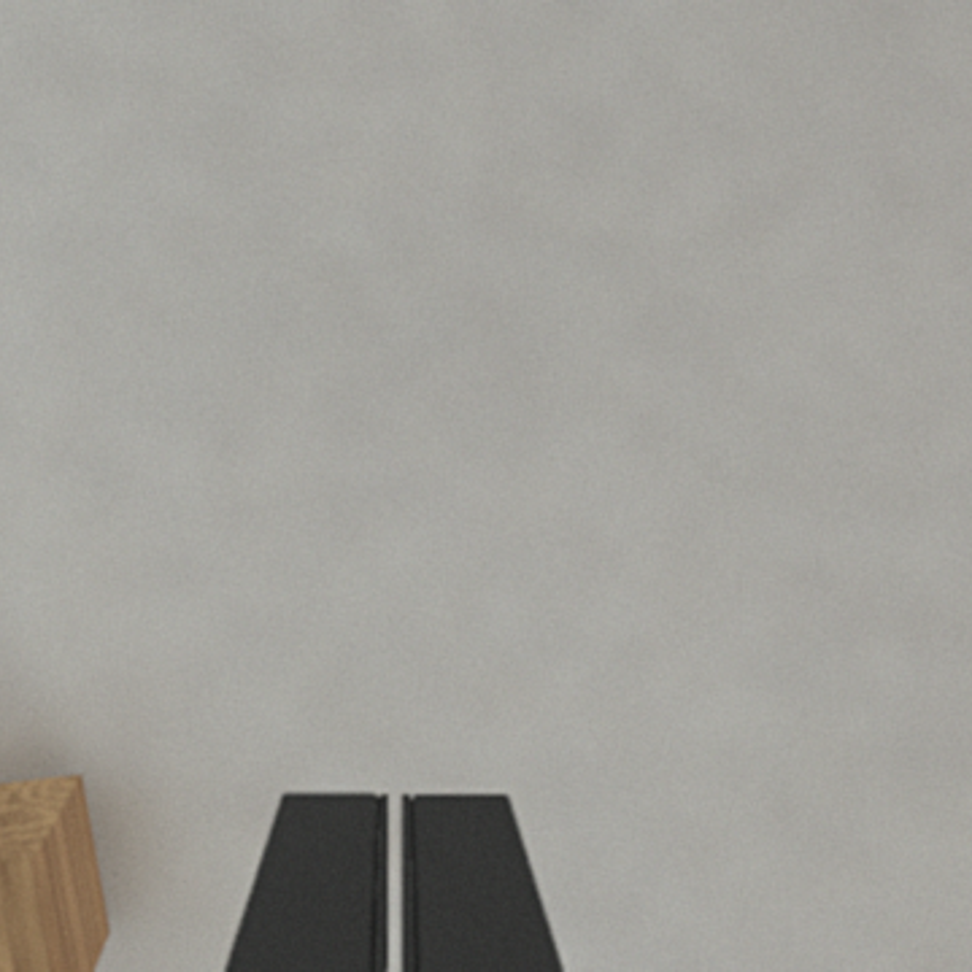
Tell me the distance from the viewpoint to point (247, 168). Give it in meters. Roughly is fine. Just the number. 0.19
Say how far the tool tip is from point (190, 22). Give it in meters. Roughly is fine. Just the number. 0.13
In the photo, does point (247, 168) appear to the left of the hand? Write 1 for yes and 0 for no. 1
